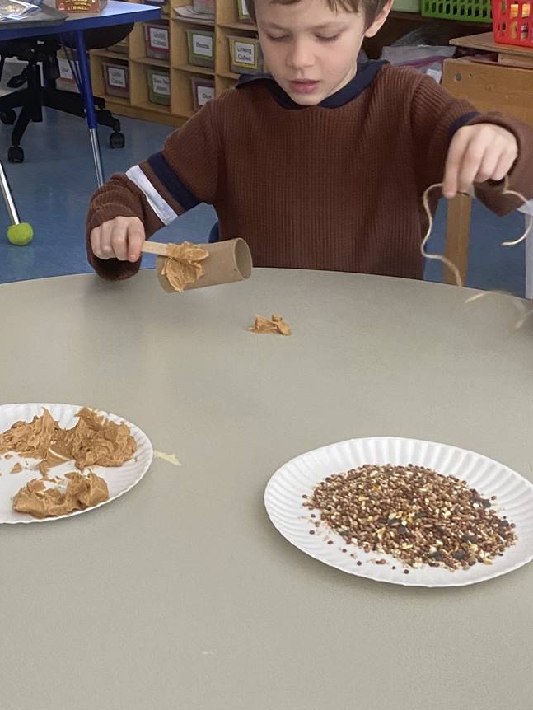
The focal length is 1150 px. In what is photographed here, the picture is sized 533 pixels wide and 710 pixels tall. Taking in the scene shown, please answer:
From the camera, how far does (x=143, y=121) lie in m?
5.48

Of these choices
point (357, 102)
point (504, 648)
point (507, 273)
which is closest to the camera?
point (504, 648)

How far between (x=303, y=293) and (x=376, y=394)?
12.1 inches

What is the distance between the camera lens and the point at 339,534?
89cm

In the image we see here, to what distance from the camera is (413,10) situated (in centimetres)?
420

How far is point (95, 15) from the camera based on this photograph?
12.4 feet

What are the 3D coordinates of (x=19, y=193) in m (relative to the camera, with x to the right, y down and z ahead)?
(-0.96, -0.63, 4.44)

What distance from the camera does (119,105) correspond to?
562 centimetres

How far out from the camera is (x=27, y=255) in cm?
372

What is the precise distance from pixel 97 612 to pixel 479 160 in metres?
0.82

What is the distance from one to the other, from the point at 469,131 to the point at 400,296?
8.2 inches

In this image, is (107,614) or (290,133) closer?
(107,614)

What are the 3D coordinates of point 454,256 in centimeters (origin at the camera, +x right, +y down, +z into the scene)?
(51, -27, 323)

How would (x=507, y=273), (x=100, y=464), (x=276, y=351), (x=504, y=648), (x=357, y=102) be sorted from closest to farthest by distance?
(x=504, y=648) → (x=100, y=464) → (x=276, y=351) → (x=357, y=102) → (x=507, y=273)

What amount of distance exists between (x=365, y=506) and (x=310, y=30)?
847mm

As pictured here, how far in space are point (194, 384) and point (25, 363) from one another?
19cm

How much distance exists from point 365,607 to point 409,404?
0.36 meters

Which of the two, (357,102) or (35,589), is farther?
(357,102)

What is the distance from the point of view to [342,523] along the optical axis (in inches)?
35.4

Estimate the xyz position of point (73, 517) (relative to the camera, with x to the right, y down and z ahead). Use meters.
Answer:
(-0.16, 0.13, 0.92)

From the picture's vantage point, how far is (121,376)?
1.19 m

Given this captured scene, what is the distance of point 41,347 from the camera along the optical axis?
126cm

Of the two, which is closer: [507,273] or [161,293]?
[161,293]
